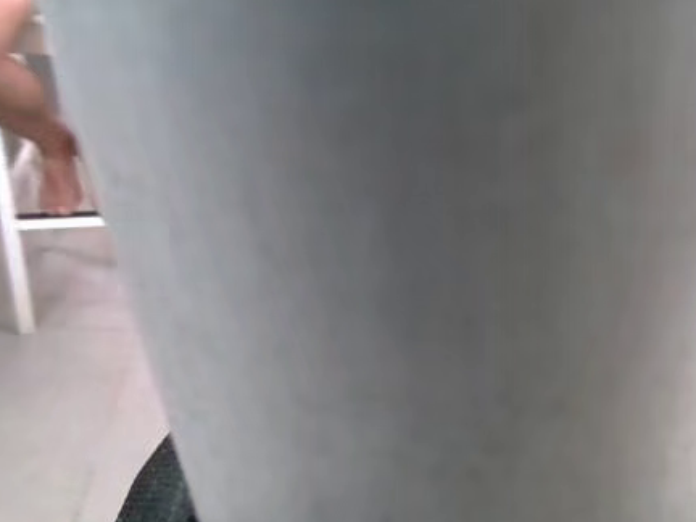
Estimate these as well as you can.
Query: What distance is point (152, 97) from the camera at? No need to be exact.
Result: 5 cm
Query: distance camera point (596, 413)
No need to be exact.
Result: 5 cm
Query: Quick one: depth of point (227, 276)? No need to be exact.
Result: 5 cm
